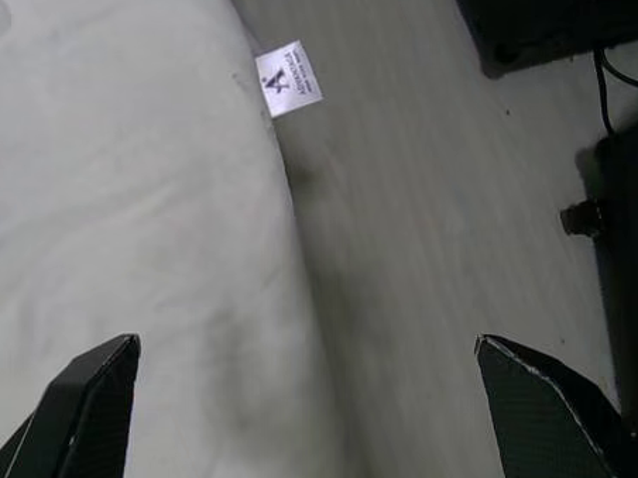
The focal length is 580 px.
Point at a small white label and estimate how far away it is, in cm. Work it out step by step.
Pixel: (288, 78)
Endpoints: (262, 88), (311, 69)
Size in pixels = sqrt((311 - 262)^2 + (88 - 69)^2) = 53 px
Physical size ≈ 2.6 cm
Distance = focal length * physical size / size in pixels = 580 * 2.6 / 53 = 28.5 cm
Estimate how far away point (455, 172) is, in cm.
82.1
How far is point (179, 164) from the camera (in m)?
0.28
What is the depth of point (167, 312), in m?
0.26
